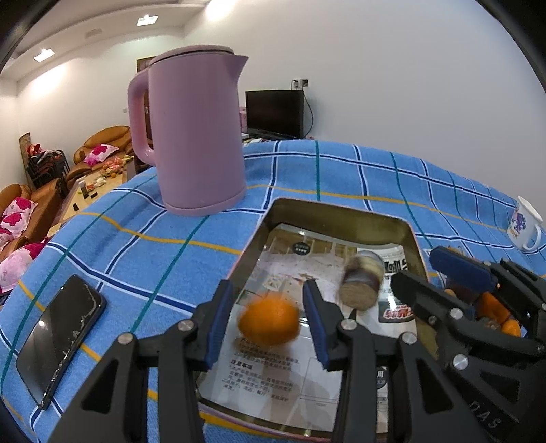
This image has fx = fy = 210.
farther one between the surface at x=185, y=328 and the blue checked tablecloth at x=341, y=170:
the blue checked tablecloth at x=341, y=170
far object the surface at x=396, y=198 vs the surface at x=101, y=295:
the surface at x=396, y=198
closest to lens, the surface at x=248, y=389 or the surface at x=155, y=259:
the surface at x=248, y=389
